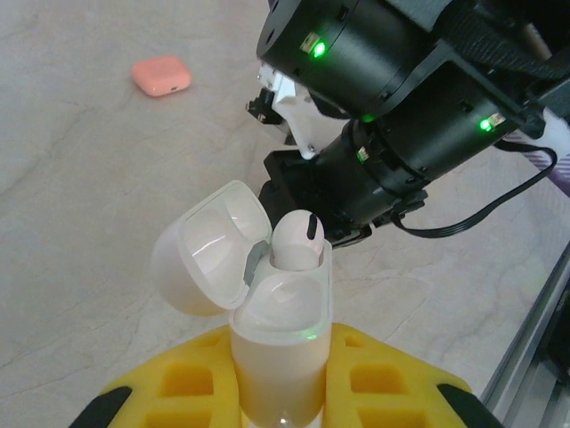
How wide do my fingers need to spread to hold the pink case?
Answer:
5.9 centimetres
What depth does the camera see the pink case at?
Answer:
37.2 centimetres
